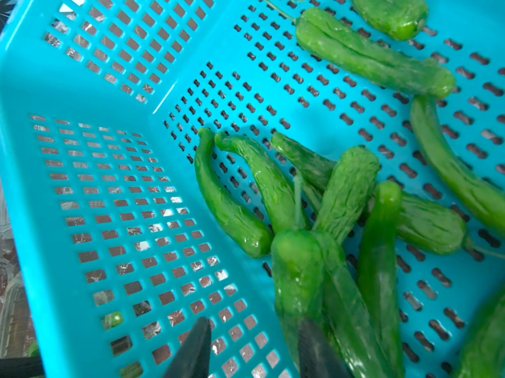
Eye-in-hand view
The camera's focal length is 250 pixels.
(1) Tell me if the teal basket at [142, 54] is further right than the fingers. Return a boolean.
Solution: false
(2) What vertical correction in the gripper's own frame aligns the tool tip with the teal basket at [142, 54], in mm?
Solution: 85 mm up
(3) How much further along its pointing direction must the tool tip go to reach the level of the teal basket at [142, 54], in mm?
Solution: 182 mm
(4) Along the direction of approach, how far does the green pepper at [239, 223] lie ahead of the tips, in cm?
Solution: 7.1 cm
